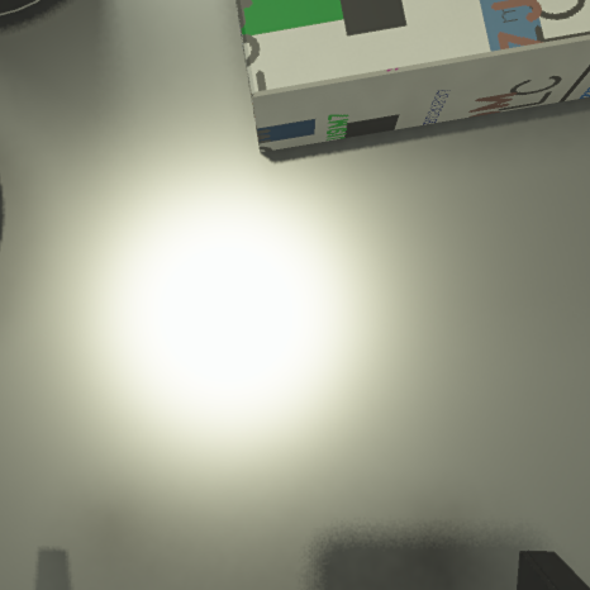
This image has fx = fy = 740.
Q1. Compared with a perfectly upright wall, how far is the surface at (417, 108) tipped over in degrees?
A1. 0°

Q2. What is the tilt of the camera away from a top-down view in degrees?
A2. 9°

